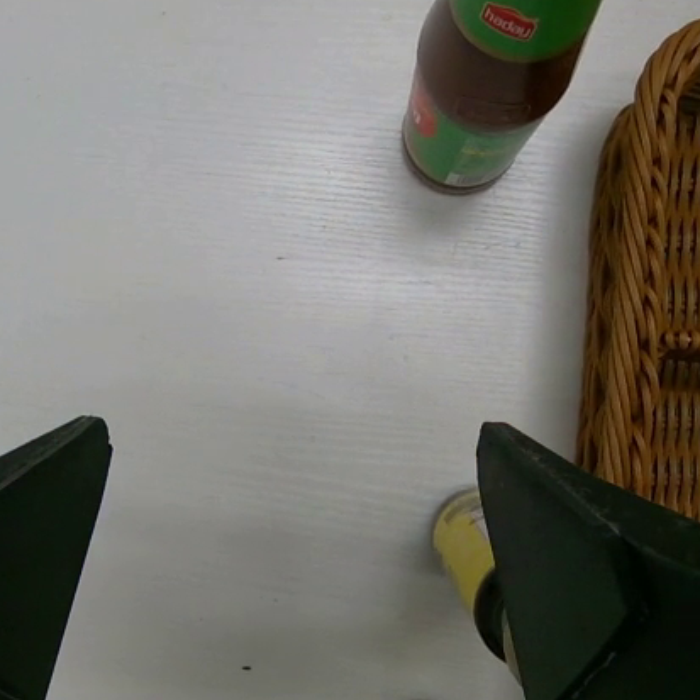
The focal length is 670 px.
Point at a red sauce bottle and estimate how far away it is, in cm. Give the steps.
Location: (495, 68)
Edges: (422, 25), (569, 83)
Size in pixels = √((569 − 422)² + (83 − 25)²) = 158 px
Actual size ≈ 4.9 cm
Depth = focal length × actual size / size in pixels = 670 × 4.9 / 158 = 20.8 cm
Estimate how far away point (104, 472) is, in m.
0.150
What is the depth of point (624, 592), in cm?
7.7
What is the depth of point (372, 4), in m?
0.313
